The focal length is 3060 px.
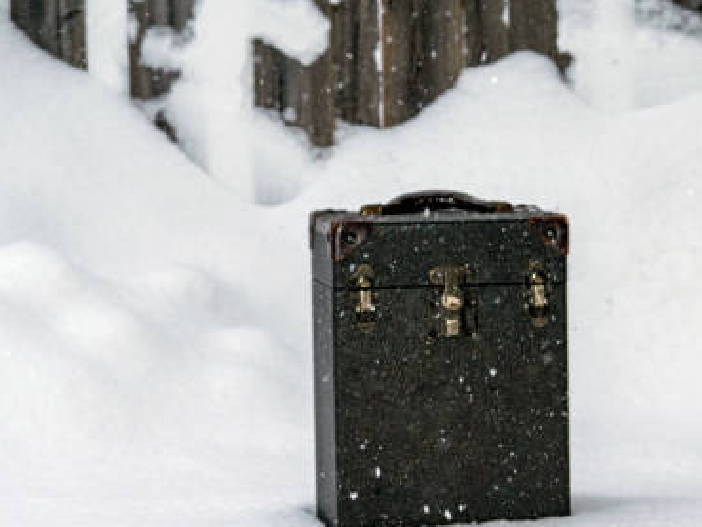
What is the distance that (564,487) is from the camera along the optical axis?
6.05 meters

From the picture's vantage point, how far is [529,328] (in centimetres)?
598

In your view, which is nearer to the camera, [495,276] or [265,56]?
[495,276]

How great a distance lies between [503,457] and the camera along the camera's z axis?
5.99 meters

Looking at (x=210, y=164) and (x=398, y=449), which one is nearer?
(x=398, y=449)

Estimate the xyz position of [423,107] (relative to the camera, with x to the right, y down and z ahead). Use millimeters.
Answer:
(221, -476, 9348)

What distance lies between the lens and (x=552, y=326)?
6002 millimetres

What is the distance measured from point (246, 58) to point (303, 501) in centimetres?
317

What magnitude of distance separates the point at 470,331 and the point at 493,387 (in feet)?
0.41

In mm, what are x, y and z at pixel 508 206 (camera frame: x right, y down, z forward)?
(317, -115, 6144)

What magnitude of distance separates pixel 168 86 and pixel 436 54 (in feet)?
2.71

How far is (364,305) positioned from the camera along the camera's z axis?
5846mm

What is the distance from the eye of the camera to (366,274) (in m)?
5.83

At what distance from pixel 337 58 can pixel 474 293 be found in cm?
354

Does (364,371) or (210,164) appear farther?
(210,164)

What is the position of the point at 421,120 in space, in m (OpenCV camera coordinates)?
(0.21, -0.43, 9.29)

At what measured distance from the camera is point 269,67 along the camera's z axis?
938cm

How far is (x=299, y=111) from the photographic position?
30.8 ft

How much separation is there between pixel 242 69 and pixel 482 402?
11.6ft

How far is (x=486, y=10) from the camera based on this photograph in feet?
30.7

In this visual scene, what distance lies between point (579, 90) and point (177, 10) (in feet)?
4.11
